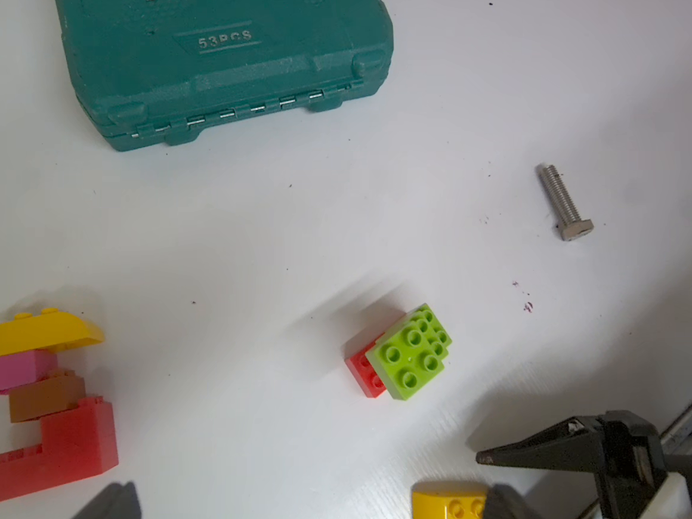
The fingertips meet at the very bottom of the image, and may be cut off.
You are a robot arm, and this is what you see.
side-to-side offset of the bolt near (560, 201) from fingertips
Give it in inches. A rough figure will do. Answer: 9in to the right
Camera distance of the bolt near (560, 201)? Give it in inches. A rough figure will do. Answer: 14in
